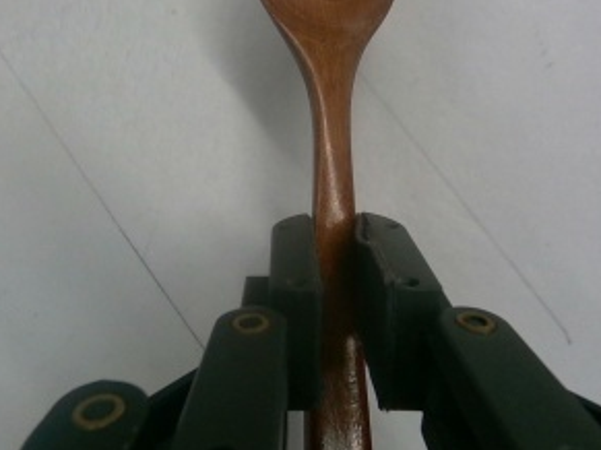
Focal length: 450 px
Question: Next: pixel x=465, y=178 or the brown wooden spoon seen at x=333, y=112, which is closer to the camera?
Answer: the brown wooden spoon seen at x=333, y=112

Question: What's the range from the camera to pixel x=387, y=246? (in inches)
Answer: 3.4 in

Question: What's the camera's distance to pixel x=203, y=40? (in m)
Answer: 0.152 m

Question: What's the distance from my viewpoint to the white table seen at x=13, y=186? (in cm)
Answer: 14.2 cm

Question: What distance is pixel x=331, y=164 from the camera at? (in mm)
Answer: 103 mm

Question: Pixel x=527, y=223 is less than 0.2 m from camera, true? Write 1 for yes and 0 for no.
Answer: 1

